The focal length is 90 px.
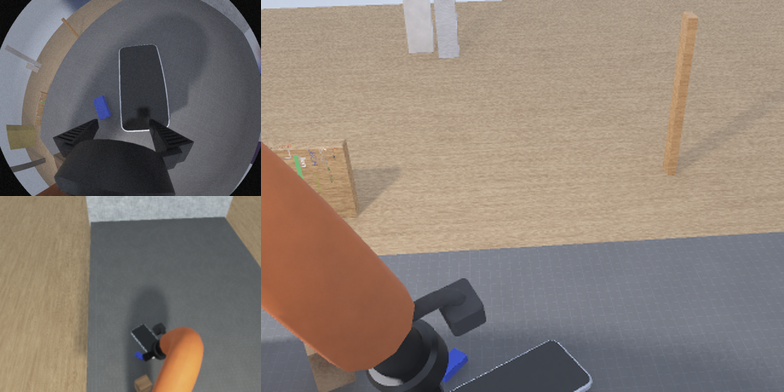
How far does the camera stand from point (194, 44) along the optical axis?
0.431 ft

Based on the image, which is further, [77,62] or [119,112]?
[77,62]

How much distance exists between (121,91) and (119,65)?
1.77 inches

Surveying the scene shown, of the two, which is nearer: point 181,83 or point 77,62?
point 181,83

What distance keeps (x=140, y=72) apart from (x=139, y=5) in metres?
0.300

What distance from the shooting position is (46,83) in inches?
51.47

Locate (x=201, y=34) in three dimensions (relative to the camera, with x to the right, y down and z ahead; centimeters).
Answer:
(19.2, -17.1, 13.3)

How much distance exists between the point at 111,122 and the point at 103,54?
133mm

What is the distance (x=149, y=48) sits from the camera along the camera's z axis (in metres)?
0.134

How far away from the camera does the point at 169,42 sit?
14.0 centimetres

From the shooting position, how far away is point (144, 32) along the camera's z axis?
0.500 ft

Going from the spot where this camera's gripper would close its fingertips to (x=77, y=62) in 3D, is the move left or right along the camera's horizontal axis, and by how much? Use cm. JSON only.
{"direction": "left", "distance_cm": 11.3}

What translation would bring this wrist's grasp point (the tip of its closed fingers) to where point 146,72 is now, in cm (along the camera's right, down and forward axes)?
(3.5, -7.5, 1.6)

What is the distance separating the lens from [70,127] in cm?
14.2

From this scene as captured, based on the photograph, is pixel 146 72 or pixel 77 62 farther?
pixel 77 62

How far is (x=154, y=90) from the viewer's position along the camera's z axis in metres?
0.122

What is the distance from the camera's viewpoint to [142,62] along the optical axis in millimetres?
131

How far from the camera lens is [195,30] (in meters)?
0.137

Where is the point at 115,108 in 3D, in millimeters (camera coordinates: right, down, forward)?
(-23, 17, 134)

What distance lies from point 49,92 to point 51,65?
2.181 meters

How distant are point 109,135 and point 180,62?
6.92 inches

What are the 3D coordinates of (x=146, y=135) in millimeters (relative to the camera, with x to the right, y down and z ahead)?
(25, 56, 121)

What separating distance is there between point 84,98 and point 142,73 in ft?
0.368

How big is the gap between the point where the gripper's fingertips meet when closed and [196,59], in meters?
0.182
